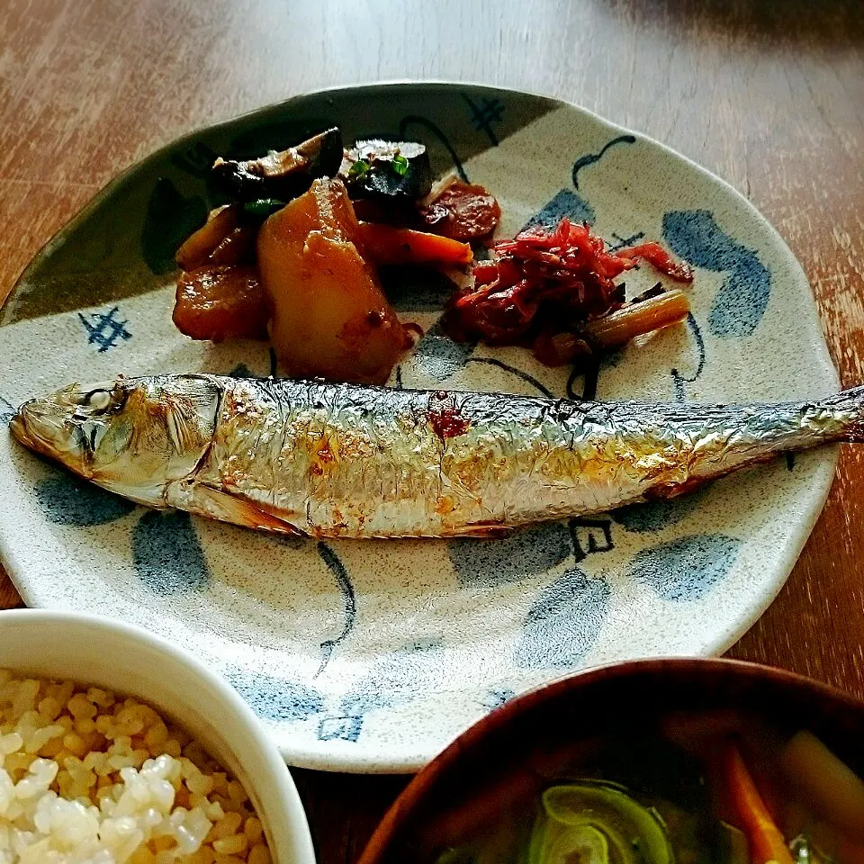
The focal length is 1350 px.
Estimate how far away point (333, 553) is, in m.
0.309
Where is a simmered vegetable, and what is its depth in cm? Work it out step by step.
Pixel: (326, 292)
Edge pixels: (295, 199), (356, 381)
Span in pixels = √((356 − 295)² + (381 − 199)²) = 192 px
True span ≈ 4.8 cm
Distance = focal length × true span / span in pixels = 1350 × 4.8 / 192 = 33.8 cm
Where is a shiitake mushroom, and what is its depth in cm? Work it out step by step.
Pixel: (281, 169)
Edge pixels: (217, 187), (343, 151)
Span in pixels = √((343 − 217)² + (187 − 151)²) = 131 px
True span ≈ 3.3 cm
Distance = focal length × true span / span in pixels = 1350 × 3.3 / 131 = 34.0 cm
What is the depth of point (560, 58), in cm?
43.2
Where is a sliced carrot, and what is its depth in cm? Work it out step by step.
Pixel: (411, 246)
Edge pixels: (360, 238), (472, 256)
Span in pixels = √((472 − 360)² + (256 − 238)²) = 113 px
True span ≈ 3.0 cm
Distance = focal length × true span / span in pixels = 1350 × 3.0 / 113 = 35.8 cm
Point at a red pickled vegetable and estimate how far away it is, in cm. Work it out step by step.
Pixel: (549, 287)
Edge pixels: (445, 319), (668, 253)
Span in pixels = √((668 − 445)² + (319 − 253)²) = 233 px
True span ≈ 6.0 cm
Distance = focal length × true span / span in pixels = 1350 × 6.0 / 233 = 34.8 cm
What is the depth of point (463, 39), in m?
0.440
